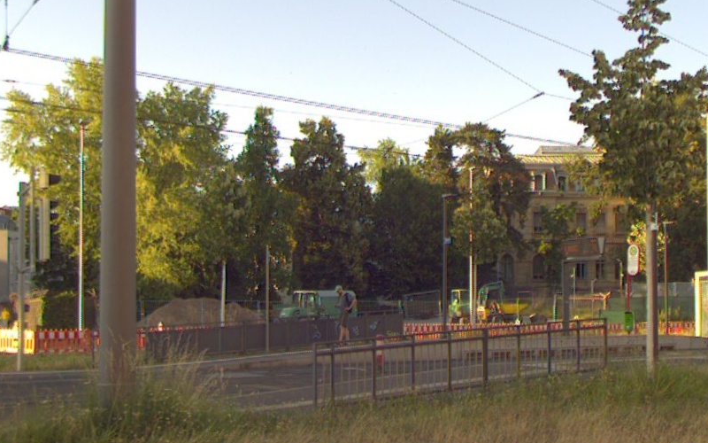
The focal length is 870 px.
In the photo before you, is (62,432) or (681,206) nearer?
(62,432)

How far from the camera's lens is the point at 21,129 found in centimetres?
6811

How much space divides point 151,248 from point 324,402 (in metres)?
54.7

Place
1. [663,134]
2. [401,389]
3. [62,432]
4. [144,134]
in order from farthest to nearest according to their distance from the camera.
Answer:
[144,134], [663,134], [401,389], [62,432]

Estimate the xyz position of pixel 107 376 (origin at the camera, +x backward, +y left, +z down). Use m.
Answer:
(-8.75, 2.52, 1.51)

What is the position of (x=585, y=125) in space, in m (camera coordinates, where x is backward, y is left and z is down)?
(-14.37, -3.75, -1.48)

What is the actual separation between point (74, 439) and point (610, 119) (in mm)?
9229

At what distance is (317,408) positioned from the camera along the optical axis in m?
10.3

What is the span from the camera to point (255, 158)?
243ft

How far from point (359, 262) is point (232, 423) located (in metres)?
67.2

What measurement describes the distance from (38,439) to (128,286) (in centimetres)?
179

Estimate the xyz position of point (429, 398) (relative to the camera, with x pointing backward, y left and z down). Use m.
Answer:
(-11.33, -0.99, 2.23)

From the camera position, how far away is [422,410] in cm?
1039

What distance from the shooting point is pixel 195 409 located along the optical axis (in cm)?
912

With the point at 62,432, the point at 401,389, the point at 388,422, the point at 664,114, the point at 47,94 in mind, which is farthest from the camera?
the point at 47,94

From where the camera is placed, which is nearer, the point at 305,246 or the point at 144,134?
the point at 144,134

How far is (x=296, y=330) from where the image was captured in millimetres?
25716

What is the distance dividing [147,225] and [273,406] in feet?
180

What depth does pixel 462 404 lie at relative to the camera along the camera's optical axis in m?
10.7

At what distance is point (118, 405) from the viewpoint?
27.9ft

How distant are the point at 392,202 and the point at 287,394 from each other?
64.8m

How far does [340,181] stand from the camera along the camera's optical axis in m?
77.7

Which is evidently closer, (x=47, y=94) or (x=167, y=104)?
(x=167, y=104)
